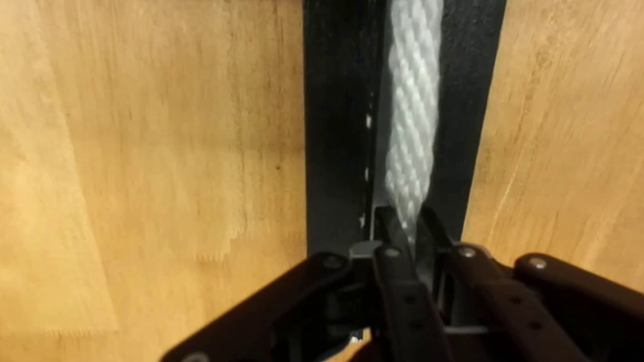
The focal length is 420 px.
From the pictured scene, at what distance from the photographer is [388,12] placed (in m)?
0.14

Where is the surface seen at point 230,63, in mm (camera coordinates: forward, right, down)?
(200, -43, -55)

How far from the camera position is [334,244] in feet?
0.61

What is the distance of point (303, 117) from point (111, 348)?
20.8cm

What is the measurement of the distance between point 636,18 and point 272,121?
178 mm

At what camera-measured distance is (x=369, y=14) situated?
0.14m

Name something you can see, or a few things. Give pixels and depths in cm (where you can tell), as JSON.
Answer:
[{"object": "rope", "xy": [412, 98]}, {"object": "bar", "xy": [337, 126], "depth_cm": 16.2}]

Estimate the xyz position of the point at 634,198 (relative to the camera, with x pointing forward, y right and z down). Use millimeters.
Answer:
(239, 180, 10)

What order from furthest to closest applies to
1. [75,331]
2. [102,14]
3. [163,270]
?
1. [75,331]
2. [163,270]
3. [102,14]

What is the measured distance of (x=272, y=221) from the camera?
24.0 centimetres

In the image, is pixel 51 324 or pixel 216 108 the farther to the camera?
pixel 51 324

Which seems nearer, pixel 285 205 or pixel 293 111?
pixel 293 111

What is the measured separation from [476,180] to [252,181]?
12.3 centimetres

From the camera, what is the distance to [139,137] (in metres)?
0.22

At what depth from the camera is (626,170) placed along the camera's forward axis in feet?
0.75

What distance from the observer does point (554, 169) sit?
0.23 m

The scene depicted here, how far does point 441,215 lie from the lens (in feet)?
0.58

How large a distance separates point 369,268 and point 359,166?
0.05 metres
